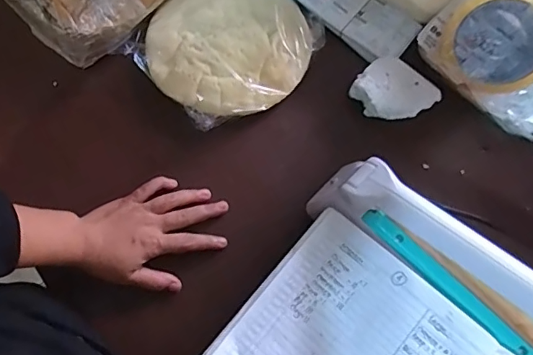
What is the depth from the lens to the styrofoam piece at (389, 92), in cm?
56.0
